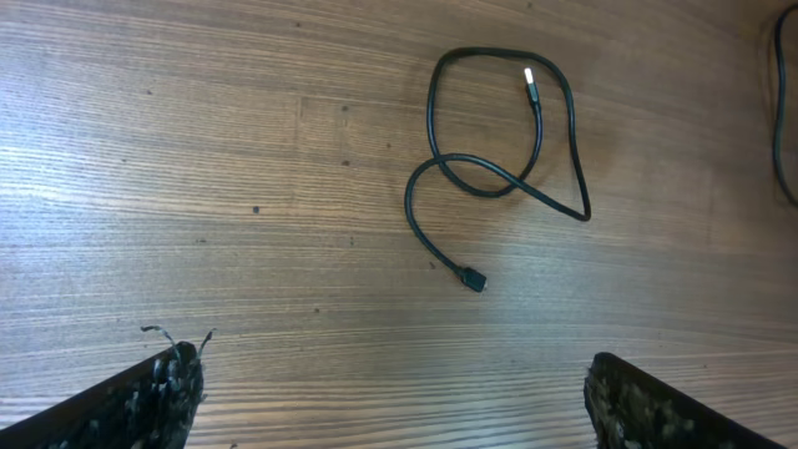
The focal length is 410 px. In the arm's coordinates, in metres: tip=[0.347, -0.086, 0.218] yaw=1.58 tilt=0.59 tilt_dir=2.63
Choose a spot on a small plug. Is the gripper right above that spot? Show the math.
Small plug: pixel (471, 278)
Going straight down, the gripper lands at: (302, 281)
Offset right in the image ≈ 0.146 m
Offset up in the image ≈ 0.001 m
Image right, in the arm's axes = (cos(yaw), sin(yaw)) = (cos(1.58), sin(1.58)) = (-0.009, 1.000)
Image up, in the arm's axes = (-sin(yaw), cos(yaw)) = (-1.000, -0.009)
Move = offset right * image right + offset up * image up = 0.146 * (-0.009, 1.000) + 0.001 * (-1.000, -0.009) = (-0.002, 0.146) m
Goal = tip + move = (0.347, -0.086) + (-0.002, 0.146) = (0.345, 0.060) m
Distance to move = sqrt((-0.002)^2 + 0.146^2) = 0.146 m
Lined up (within 0.02 m)? 0.146 >= 0.02, so no
